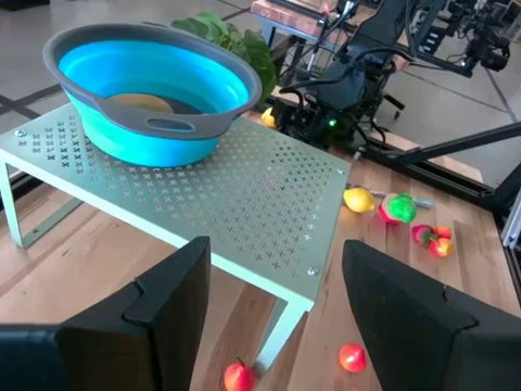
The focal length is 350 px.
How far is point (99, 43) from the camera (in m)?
0.37
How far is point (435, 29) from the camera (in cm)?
184.6
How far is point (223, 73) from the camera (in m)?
0.40
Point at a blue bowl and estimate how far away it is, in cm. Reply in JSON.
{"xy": [107, 60], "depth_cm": 38.0}
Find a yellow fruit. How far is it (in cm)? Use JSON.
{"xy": [358, 199], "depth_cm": 60.2}
